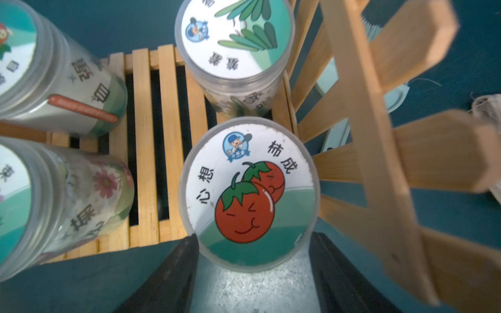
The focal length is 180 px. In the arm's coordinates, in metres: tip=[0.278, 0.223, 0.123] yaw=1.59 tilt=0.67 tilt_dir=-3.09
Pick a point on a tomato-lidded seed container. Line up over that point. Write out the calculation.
Tomato-lidded seed container: at (249, 187)
Where the gripper would land: (252, 244)
Offset right in the picture ≈ -0.001 m
Offset up in the picture ≈ 0.029 m
Picture right, in the arm's axes = (cos(yaw), sin(yaw)) = (cos(1.59), sin(1.59)) = (-0.019, 1.000)
Picture up, in the arm's axes = (-sin(yaw), cos(yaw)) = (-1.000, -0.019)
Move = offset right × picture right + offset up × picture up = -0.001 × (-0.019, 1.000) + 0.029 × (-1.000, -0.019) = (-0.029, -0.002) m
Goal = tip + move = (0.278, 0.223) + (-0.029, -0.002) = (0.249, 0.221) m
Distance to move = √((-0.029)² + (-0.002)²) = 0.029 m
Lined up before moving (within 0.02 m)? 0.029 ≥ 0.02, so no
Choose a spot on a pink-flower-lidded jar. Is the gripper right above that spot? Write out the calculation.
Pink-flower-lidded jar: at (66, 190)
Where the gripper would land: (252, 244)
Offset right in the picture ≈ -0.126 m
Offset up in the picture ≈ 0.025 m
Picture right, in the arm's axes = (cos(yaw), sin(yaw)) = (cos(1.59), sin(1.59)) = (-0.019, 1.000)
Picture up, in the arm's axes = (-sin(yaw), cos(yaw)) = (-1.000, -0.019)
Move = offset right × picture right + offset up × picture up = -0.126 × (-0.019, 1.000) + 0.025 × (-1.000, -0.019) = (-0.023, -0.126) m
Goal = tip + move = (0.278, 0.223) + (-0.023, -0.126) = (0.255, 0.097) m
Distance to move = √((-0.023)² + (-0.126)²) = 0.128 m
Lined up (within 0.02 m)? 0.128 ≥ 0.02, so no
